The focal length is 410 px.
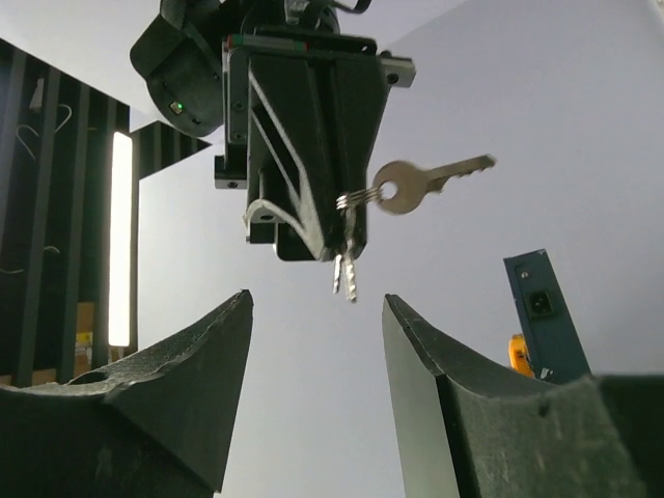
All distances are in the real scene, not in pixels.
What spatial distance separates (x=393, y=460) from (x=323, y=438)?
0.468ft

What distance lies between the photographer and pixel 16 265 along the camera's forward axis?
177.6 centimetres

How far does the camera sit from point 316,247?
0.417 feet

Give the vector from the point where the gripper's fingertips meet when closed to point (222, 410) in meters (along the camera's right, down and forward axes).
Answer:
(-0.024, 0.024, -0.039)

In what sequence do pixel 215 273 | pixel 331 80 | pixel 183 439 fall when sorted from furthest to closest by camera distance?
pixel 215 273, pixel 331 80, pixel 183 439

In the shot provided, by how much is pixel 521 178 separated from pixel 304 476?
67.9 centimetres

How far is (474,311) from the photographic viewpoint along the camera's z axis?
692 millimetres

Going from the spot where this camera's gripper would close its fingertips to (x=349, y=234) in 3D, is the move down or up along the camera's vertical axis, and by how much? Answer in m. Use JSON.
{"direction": "up", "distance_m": 0.024}

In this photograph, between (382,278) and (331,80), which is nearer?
(331,80)

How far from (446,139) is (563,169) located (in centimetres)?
21.0

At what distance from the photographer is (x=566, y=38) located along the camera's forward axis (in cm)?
70.0

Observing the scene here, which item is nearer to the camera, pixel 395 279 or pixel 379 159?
pixel 395 279

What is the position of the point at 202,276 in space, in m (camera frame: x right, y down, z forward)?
(-0.323, 0.055, 0.993)

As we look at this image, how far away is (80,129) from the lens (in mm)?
2072

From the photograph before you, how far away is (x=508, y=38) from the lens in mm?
746

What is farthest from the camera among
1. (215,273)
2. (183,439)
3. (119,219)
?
(119,219)

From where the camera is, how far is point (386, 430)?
0.72 m

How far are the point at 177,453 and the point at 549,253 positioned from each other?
0.69m

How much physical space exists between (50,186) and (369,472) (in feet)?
6.57

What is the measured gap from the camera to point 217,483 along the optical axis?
0.11 m

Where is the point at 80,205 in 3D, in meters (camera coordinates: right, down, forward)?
(-1.242, -0.234, 1.966)

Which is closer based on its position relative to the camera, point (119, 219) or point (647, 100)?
point (647, 100)

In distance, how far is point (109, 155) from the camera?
220.9cm

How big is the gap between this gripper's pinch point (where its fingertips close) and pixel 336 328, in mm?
668

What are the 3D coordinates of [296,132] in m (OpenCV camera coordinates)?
(-0.013, -0.040, 0.135)

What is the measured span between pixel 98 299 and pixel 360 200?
215.1 centimetres

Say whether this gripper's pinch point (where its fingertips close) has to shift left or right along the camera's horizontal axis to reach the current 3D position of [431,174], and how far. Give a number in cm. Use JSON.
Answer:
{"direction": "right", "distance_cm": 3.3}
